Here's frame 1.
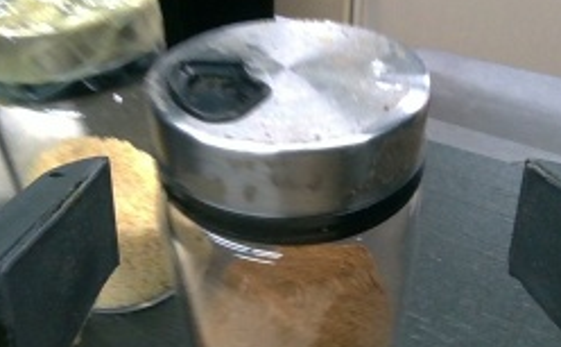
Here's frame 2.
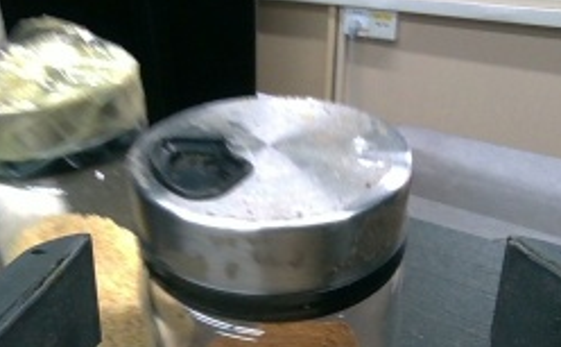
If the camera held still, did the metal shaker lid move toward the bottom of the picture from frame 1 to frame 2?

yes

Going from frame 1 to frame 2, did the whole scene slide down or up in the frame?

down

